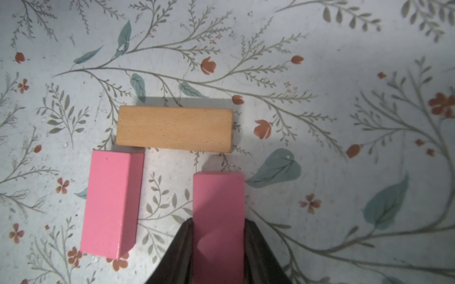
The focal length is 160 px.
Measure the tan block near (x=174, y=129) for me, longest side. Answer in cm. Number only.
=> 7.4
Can you tell how far the tan block near (x=174, y=129) is from the camera, in cm? Number only.
=> 9.7
At what distance from the camera does the pink block near (x=219, y=197) appear, in cm? Number only.
=> 8.2
